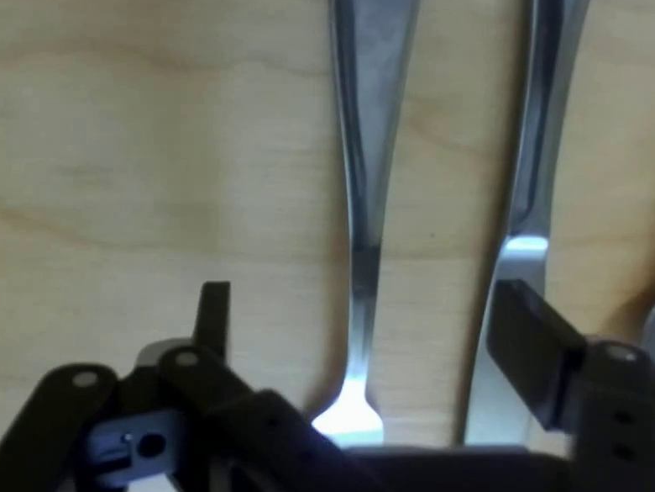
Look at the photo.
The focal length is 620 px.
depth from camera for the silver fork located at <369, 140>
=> 17.3 centimetres.
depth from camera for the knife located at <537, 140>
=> 18.3 centimetres.
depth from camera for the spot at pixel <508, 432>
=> 21.5 centimetres.
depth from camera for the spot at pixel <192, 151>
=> 16.5 centimetres.
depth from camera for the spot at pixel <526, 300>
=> 15.4 centimetres.
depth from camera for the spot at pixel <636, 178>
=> 20.0 centimetres.
